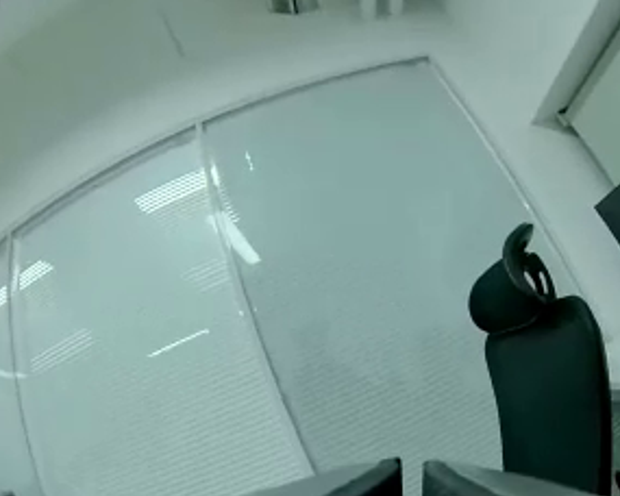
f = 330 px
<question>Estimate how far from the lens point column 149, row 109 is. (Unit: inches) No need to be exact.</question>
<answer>71 inches</answer>
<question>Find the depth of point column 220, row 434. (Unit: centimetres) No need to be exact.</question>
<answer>107 centimetres</answer>
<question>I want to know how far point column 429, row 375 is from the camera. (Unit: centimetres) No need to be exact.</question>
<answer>102 centimetres</answer>
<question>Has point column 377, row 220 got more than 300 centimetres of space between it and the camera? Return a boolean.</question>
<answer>false</answer>
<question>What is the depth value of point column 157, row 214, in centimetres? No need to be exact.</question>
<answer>150 centimetres</answer>
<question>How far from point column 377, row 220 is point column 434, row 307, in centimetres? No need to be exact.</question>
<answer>41 centimetres</answer>
